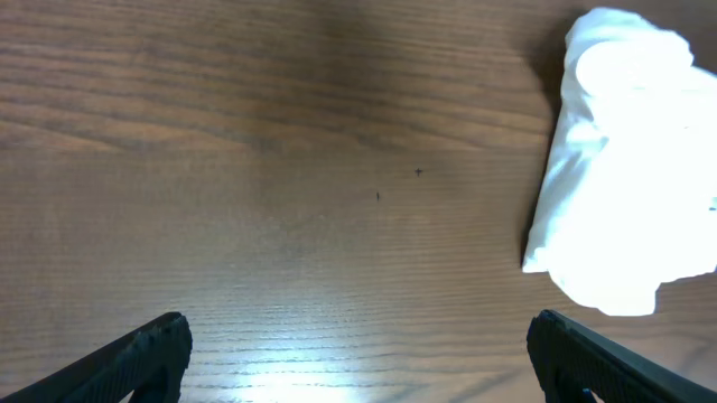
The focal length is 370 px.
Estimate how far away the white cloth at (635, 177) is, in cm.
28.3
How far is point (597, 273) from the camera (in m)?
0.293
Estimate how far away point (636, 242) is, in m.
0.279
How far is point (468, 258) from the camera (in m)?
0.291
